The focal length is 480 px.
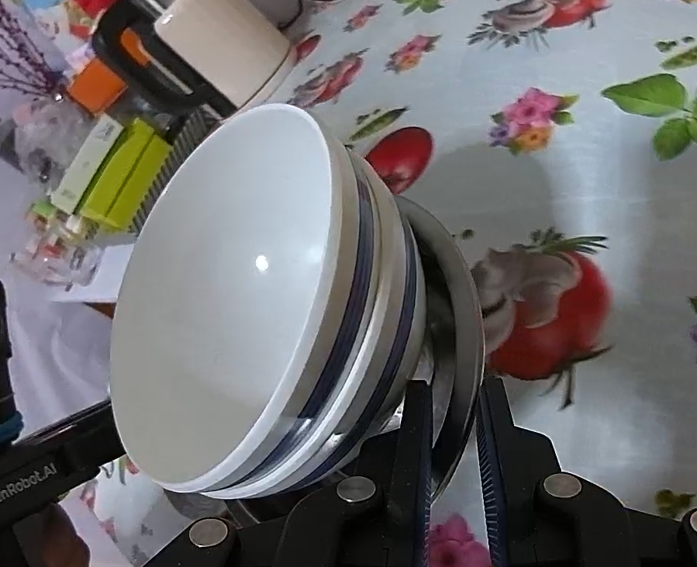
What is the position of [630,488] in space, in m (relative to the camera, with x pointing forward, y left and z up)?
(0.147, -0.104, -0.080)

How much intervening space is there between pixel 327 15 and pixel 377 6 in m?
0.129

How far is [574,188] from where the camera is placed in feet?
0.726

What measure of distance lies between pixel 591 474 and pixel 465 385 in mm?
93

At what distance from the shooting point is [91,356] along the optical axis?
1180 mm

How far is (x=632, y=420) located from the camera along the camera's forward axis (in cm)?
15.8

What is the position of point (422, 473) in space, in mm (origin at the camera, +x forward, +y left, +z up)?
(82, -13, -35)

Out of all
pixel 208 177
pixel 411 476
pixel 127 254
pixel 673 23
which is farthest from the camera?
pixel 127 254

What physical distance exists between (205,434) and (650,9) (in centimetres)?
34.7

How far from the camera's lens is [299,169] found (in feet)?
0.467

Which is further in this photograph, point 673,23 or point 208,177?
point 673,23

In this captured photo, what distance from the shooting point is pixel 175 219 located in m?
0.168

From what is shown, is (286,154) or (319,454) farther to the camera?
(286,154)

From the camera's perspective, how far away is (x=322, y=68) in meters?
0.502

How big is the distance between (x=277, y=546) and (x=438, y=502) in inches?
5.82

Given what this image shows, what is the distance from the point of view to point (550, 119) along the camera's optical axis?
25.1cm

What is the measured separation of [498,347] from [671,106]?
0.526ft

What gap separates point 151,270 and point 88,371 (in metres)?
1.230

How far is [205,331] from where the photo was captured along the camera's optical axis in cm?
16.1

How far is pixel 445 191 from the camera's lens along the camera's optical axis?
282mm

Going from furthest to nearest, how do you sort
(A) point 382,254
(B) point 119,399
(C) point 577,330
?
(C) point 577,330 > (B) point 119,399 > (A) point 382,254

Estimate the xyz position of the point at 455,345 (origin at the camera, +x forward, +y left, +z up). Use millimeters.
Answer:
(119, -27, -16)

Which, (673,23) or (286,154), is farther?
(673,23)
